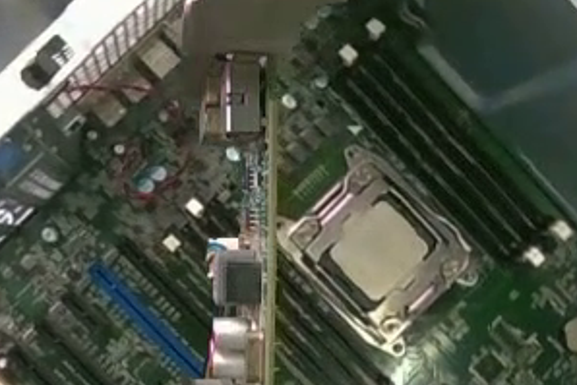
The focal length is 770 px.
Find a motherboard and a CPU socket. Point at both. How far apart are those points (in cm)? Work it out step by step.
Motherboard: pixel (438, 289), depth ≈ 41.6 cm
CPU socket: pixel (378, 250), depth ≈ 41.1 cm
Difference in the image plane ≈ 4.0 cm
Depth difference = 41.6 − 41.1 = 0.5 cm
Distance = √(difference in the image plane² + depth difference²) = √(4.0² + 0.5²) = 4.0 cm
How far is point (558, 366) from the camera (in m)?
0.425
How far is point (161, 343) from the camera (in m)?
0.408
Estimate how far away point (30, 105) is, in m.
0.261
